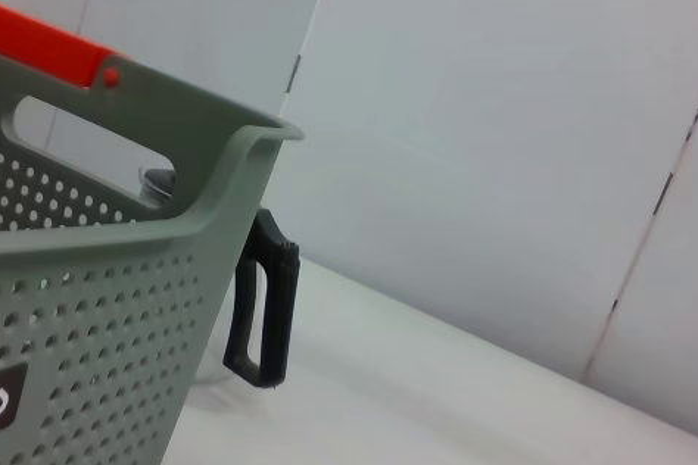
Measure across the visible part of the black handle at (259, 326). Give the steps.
Actual span ≈ 10.4 cm
Edges: (252, 385), (274, 222)
Apparent span = √((274 − 252)² + (385 − 222)²) = 164 px
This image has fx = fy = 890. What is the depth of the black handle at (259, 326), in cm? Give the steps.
Depth = focal length × actual span / apparent span = 890 × 10.4 / 164 = 56.4 cm
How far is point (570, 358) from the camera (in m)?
0.885
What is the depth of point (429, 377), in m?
0.740
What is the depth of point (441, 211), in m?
0.933
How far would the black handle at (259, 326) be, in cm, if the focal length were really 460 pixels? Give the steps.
Depth = focal length × actual span / apparent span = 460 × 10.4 / 164 = 29.2 cm
